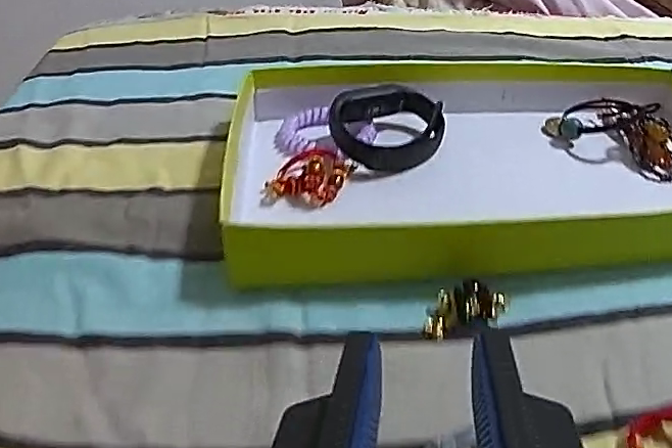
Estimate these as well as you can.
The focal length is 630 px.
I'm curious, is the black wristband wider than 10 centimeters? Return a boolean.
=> False
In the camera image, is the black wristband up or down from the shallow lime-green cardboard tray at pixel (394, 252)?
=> up
